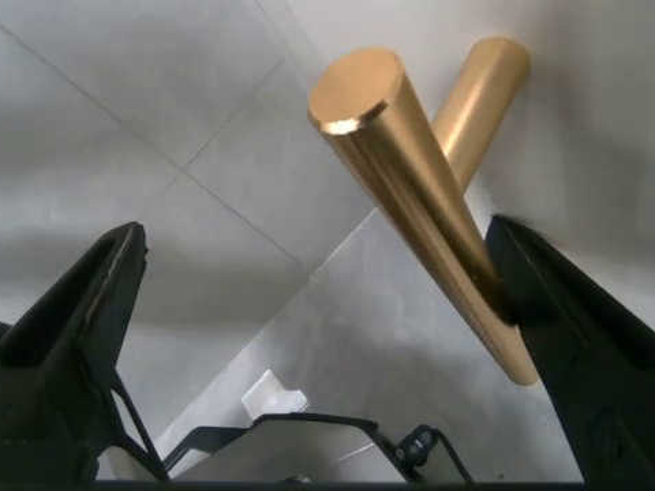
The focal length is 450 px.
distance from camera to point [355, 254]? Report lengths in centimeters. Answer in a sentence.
That's 91.6 cm.
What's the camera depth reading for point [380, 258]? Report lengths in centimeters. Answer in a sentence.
It's roughly 88.6 cm from the lens.
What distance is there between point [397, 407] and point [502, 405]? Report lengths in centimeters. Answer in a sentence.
I'd say 16.4 cm.
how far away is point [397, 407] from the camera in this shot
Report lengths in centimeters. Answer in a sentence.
Its depth is about 76.4 cm.
